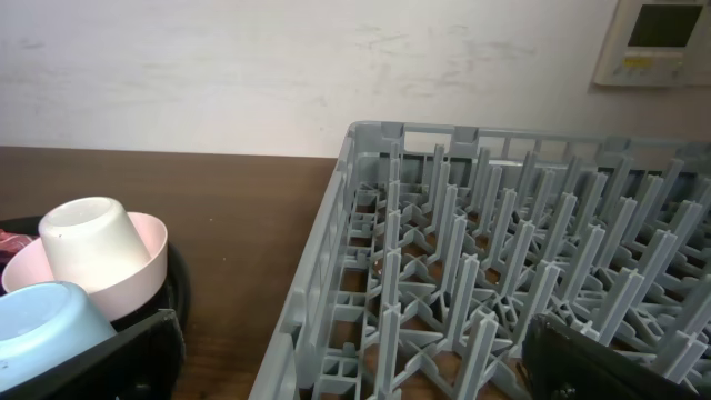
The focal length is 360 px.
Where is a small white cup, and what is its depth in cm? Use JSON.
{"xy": [94, 248], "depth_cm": 29.4}
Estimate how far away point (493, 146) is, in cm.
49.3
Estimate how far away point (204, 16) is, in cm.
52.7
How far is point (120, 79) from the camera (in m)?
0.577
